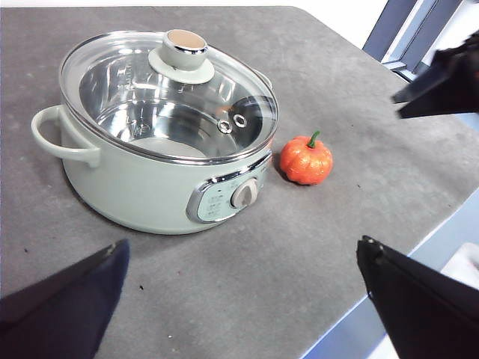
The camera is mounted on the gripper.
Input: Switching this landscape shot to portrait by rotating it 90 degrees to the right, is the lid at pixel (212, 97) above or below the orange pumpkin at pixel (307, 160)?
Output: above
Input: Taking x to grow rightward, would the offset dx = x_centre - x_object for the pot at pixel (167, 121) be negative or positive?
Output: positive
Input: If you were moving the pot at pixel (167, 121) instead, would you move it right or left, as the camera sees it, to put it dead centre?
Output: right
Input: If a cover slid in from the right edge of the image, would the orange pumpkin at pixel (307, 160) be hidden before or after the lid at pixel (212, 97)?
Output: before
